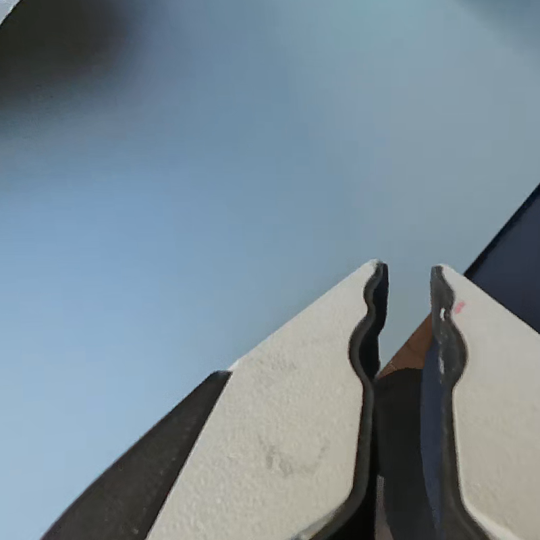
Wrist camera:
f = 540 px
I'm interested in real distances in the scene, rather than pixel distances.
The direct distance between the spot at pixel (64, 480) and the spot at pixel (523, 430) works out to 7 inches.
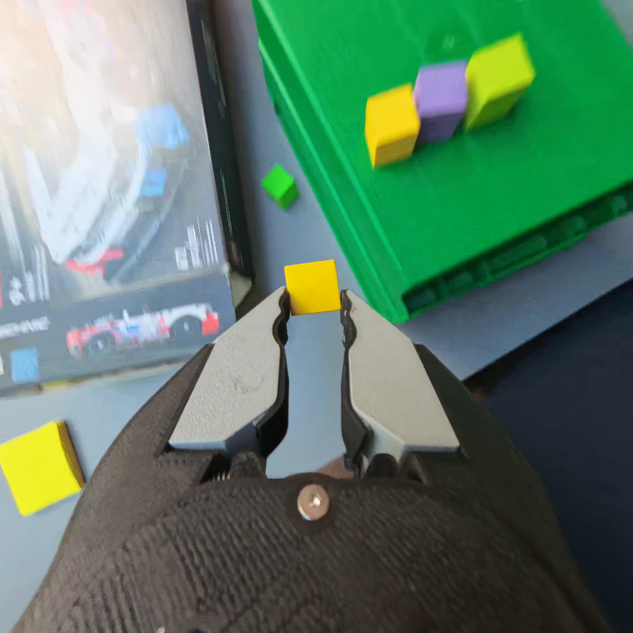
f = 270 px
The direct distance between the spot at pixel (129, 167) and the spot at pixel (413, 398) works out to 12 inches.
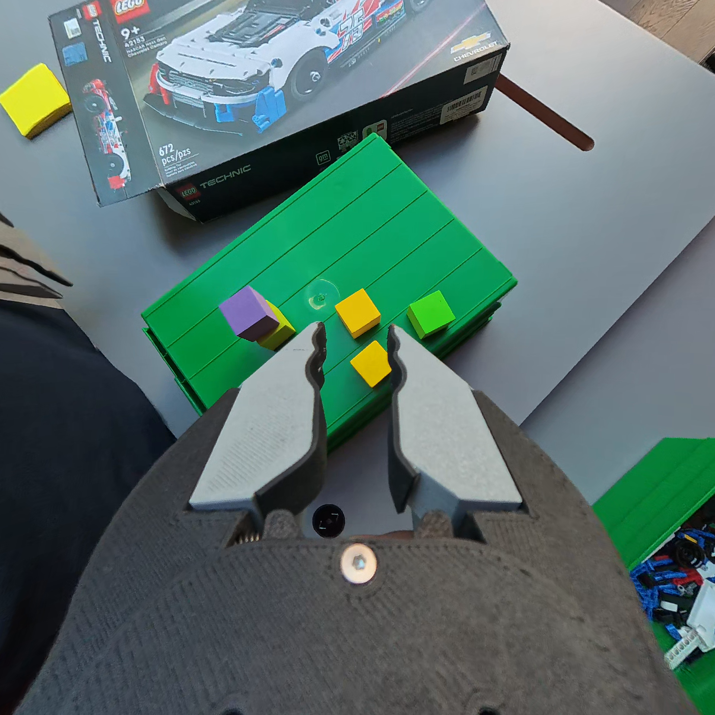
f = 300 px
The direct distance between the spot at pixel (254, 366) and the spot at pixel (239, 219) works out to 9 inches.
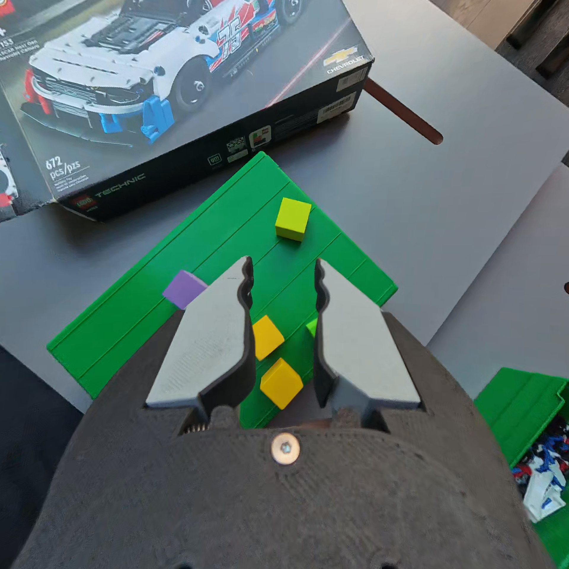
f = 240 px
The direct distance between the spot at pixel (425, 336) and the spot at pixel (144, 227) works out to 16 inches.
